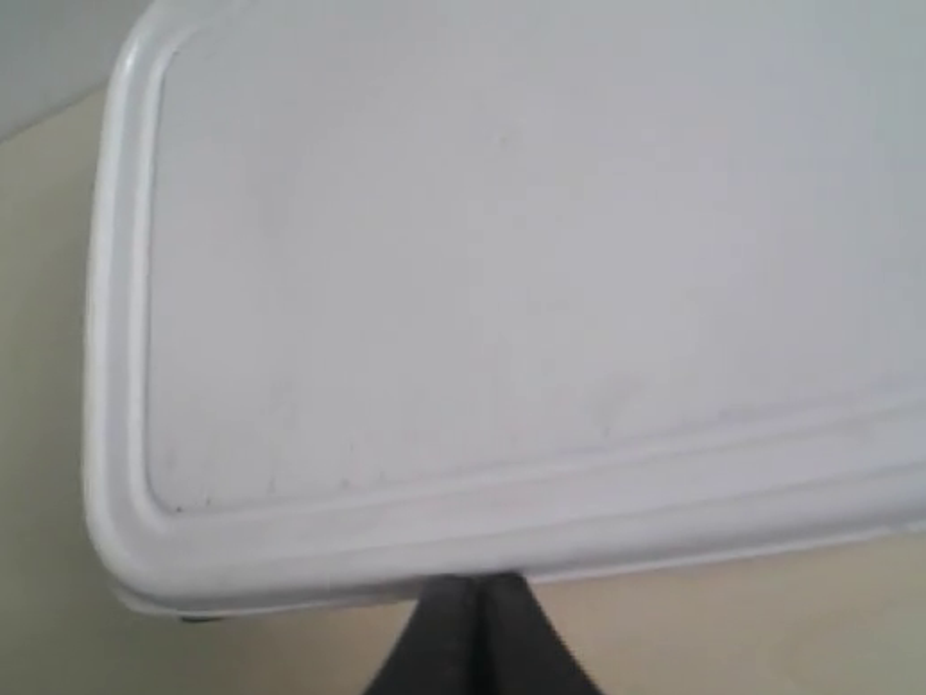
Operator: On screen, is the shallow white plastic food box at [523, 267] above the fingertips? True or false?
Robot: true
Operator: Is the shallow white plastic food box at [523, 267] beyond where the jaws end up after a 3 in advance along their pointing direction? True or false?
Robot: false
